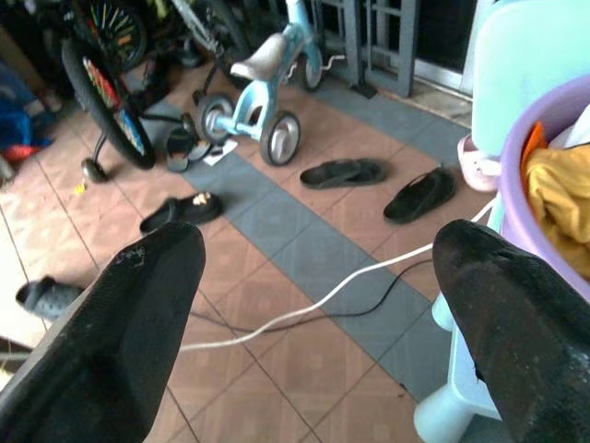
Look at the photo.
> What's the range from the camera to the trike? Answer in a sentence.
It's about 121.7 centimeters away.
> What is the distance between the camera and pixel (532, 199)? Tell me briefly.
30.7 centimeters, roughly.
